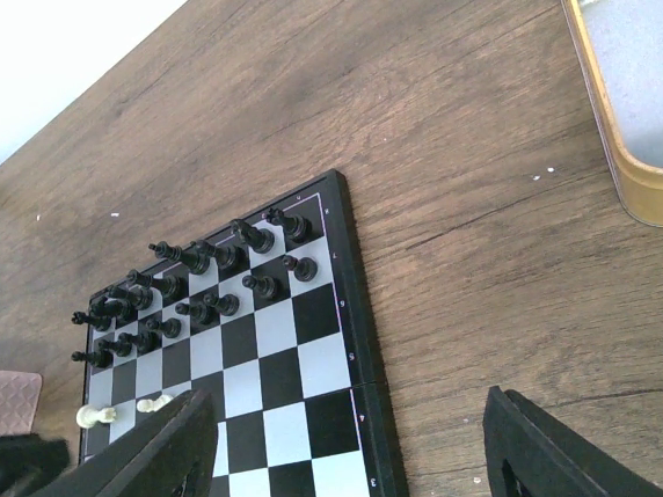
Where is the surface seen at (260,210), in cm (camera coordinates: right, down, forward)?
(-5.2, -2.8, 33.2)

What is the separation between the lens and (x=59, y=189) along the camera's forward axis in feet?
1.888

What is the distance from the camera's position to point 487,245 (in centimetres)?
24.6

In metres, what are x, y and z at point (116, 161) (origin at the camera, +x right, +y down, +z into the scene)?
(-0.241, -0.097, 0.512)

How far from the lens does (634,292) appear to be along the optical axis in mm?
201

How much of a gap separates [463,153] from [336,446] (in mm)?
184

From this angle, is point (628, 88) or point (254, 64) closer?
point (628, 88)

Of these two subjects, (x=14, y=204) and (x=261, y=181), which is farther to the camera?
(x=14, y=204)

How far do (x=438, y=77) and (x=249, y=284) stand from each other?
0.183 metres

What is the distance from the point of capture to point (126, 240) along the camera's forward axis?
0.451 meters

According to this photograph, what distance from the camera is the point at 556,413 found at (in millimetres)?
204

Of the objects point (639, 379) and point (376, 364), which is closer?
point (639, 379)

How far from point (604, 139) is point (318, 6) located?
271 mm

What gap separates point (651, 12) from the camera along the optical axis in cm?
23.2

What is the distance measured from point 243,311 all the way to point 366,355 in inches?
3.96

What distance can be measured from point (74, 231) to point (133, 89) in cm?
17.9

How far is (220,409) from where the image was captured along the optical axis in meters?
0.296

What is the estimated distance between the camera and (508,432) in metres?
0.083

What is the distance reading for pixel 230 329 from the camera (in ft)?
1.027

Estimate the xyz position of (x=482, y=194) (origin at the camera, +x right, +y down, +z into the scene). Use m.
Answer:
(0.086, -0.031, 0.256)

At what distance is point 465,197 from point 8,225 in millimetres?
648

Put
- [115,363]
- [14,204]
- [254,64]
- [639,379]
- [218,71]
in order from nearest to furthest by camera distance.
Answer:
[639,379], [115,363], [254,64], [218,71], [14,204]

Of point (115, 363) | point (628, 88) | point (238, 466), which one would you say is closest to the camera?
point (628, 88)
